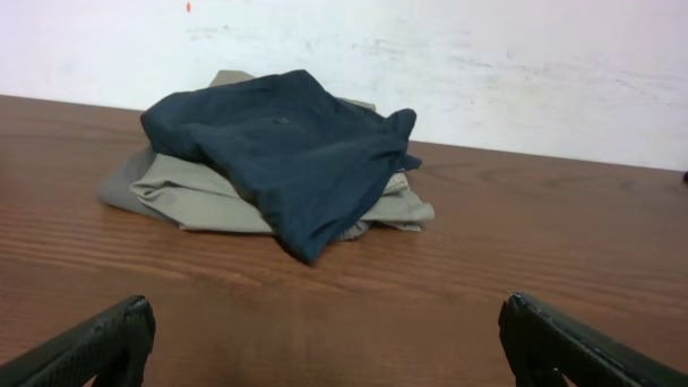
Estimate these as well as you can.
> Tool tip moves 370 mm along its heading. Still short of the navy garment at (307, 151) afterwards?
No
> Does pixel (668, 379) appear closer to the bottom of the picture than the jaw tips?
Yes
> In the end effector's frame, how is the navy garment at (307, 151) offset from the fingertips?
Left 23 mm; down 67 mm; forward 291 mm
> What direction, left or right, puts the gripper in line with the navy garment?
Left
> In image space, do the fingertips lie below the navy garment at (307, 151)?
Yes
